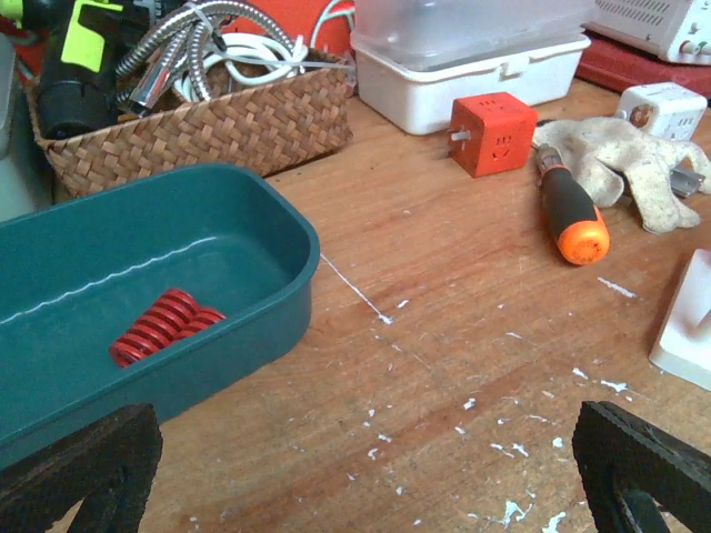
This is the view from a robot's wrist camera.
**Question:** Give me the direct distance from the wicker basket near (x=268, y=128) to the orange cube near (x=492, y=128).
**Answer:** approx 20.3 cm

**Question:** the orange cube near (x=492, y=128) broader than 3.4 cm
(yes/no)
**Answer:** Yes.

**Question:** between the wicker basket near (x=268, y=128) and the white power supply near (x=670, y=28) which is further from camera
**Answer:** I think the white power supply.

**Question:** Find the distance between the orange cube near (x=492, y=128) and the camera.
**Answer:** About 39.2 cm from the camera.

